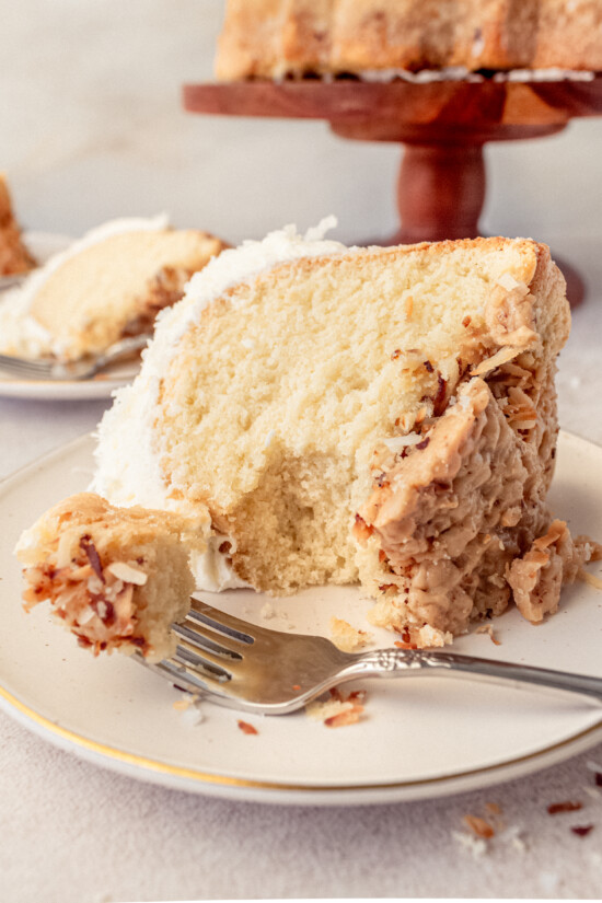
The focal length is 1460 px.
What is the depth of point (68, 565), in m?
0.343
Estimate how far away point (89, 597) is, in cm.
34.1
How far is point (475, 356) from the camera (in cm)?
38.6
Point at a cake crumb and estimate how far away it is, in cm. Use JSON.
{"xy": [338, 708], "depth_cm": 33.7}
